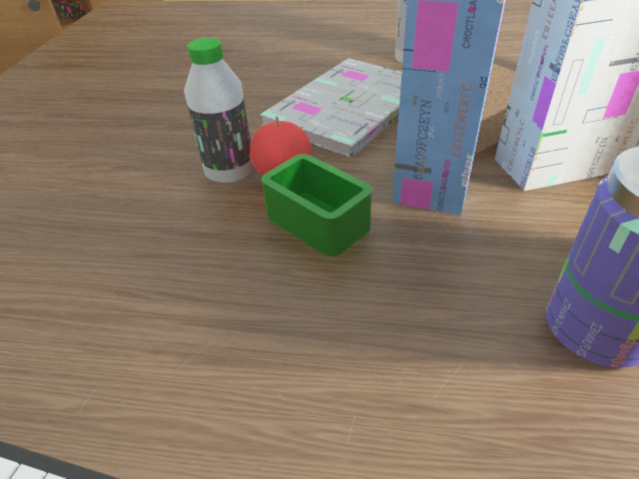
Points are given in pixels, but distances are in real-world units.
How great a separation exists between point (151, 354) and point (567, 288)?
0.294 metres

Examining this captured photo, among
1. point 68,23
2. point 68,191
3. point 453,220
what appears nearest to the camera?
point 453,220

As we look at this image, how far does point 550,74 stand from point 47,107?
61.5cm

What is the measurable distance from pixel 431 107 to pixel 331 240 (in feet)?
0.445

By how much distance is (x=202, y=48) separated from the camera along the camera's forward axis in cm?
43.0

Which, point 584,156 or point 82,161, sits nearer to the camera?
point 584,156

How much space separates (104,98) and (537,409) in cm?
63.9

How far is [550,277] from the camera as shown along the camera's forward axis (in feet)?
1.287

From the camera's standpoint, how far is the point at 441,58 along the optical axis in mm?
364

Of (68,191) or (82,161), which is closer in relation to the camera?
(68,191)

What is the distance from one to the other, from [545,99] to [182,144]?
1.270 feet

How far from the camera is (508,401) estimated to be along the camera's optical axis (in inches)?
12.44

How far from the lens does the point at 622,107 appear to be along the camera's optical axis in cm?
43.5

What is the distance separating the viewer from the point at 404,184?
1.479 feet

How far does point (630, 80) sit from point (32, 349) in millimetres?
533

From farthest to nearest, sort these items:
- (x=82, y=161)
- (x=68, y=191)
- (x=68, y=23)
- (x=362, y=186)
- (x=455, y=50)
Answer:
(x=68, y=23) → (x=82, y=161) → (x=68, y=191) → (x=362, y=186) → (x=455, y=50)

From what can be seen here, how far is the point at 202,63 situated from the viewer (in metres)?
0.435

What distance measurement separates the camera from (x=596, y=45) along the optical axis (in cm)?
38.5

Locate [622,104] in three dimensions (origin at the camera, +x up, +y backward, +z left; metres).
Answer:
(0.121, -0.433, -0.270)

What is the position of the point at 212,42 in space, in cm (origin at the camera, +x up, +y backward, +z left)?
(17.9, -44.0, 9.7)

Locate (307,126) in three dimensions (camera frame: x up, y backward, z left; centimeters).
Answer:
(13.0, -55.6, 1.4)

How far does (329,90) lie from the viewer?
0.620 meters
